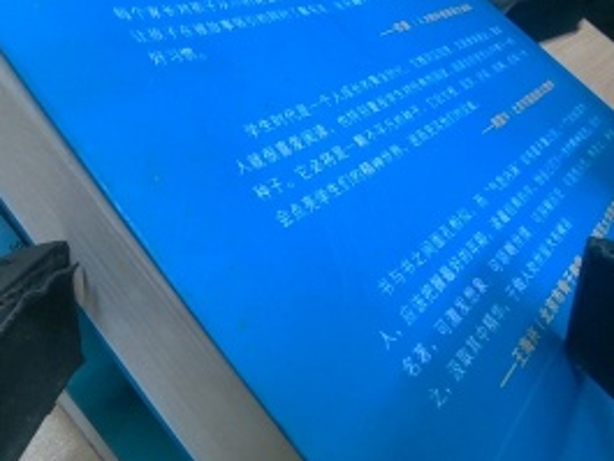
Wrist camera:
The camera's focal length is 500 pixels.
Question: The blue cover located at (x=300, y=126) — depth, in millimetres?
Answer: Approx. 100 millimetres.

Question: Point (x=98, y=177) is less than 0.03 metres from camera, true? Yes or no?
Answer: No.

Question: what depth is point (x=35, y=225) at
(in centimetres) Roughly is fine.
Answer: Approx. 8 centimetres.

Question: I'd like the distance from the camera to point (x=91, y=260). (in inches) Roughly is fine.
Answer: Approx. 3 inches.

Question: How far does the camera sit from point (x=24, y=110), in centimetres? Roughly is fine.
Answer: Approx. 7 centimetres.

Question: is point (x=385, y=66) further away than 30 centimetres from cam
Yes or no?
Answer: No.

